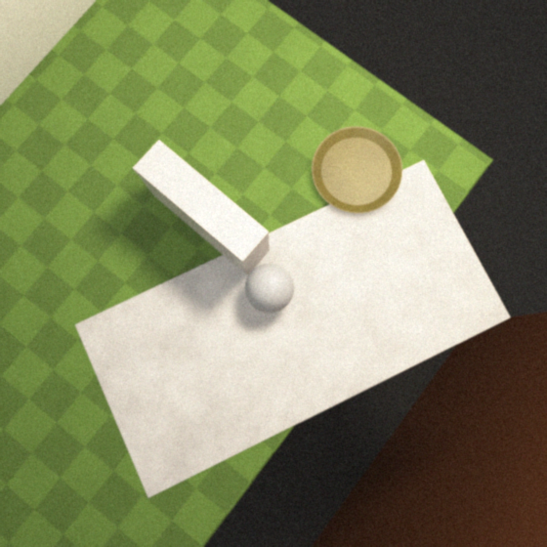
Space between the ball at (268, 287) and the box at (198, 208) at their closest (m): 0.005
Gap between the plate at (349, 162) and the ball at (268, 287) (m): 0.130
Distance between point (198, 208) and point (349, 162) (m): 0.276
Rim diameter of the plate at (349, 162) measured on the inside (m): 0.140
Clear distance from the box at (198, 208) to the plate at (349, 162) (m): 0.117
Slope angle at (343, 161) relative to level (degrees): 0
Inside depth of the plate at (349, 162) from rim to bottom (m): 0.008
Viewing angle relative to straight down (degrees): 9
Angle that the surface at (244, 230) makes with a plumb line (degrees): 90
